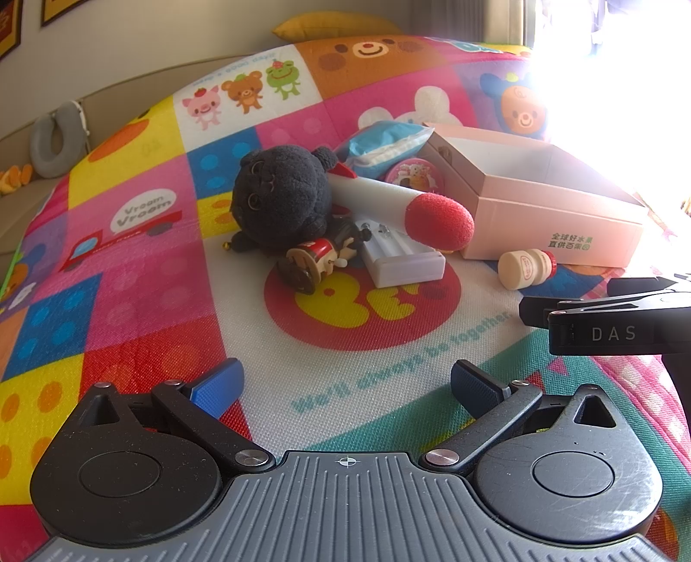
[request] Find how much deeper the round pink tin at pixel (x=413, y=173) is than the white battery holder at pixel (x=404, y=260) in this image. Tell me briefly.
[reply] Roughly 60 millimetres.
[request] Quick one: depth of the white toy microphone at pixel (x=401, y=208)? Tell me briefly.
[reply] That's 186 millimetres.
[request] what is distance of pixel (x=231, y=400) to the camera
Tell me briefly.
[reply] 126 millimetres, roughly.
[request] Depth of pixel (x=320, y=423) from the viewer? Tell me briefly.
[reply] Depth: 130 millimetres.
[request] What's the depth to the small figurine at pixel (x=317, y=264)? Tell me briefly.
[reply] I'd say 188 millimetres.
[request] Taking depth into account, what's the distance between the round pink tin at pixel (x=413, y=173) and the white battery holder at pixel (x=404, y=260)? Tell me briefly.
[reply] 101 millimetres or so.
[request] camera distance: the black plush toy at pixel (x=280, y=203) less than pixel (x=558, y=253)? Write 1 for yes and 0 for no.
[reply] 1
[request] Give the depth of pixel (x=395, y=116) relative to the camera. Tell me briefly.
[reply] I'd estimate 377 millimetres.
